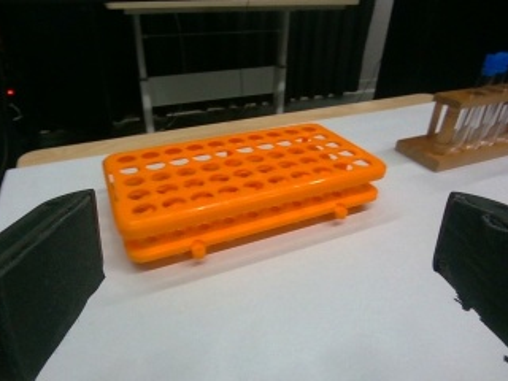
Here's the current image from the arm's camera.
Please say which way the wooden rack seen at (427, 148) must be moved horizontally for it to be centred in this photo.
Left.

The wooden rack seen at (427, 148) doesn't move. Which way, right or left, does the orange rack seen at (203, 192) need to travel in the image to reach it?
Right.

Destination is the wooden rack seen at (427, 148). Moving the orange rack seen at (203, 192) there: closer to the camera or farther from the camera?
Farther.

